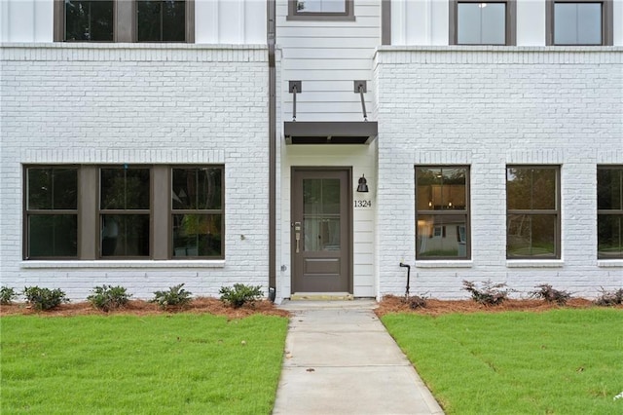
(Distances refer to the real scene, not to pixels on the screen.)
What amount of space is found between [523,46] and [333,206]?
14.4 feet

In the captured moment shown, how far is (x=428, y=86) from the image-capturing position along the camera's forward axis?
9.55 meters

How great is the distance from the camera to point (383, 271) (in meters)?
9.41

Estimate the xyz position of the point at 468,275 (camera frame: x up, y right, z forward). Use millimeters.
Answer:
(-1177, 2736, 9469)

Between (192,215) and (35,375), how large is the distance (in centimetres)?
440

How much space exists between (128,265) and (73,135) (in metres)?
2.39

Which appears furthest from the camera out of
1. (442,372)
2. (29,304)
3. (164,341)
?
(29,304)

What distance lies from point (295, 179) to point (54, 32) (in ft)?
16.0

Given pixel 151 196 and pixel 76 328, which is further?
pixel 151 196

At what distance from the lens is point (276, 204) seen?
9.34 metres

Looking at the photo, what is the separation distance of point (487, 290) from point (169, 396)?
20.0ft

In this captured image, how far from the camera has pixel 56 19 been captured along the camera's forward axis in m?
9.38

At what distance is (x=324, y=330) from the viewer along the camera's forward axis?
7.55 metres

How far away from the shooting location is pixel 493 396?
4.62 m

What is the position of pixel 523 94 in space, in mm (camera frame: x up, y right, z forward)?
(1973, 3715, 9547)

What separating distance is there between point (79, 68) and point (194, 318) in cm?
476

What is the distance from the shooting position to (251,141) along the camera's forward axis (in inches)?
366

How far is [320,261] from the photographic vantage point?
33.3 ft

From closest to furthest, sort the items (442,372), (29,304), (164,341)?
(442,372), (164,341), (29,304)

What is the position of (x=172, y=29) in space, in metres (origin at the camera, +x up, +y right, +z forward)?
(3.10, -2.42, 9.48)

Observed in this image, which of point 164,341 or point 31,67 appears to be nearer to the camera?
point 164,341

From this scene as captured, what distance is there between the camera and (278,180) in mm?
9445

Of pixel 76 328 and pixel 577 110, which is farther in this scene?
pixel 577 110
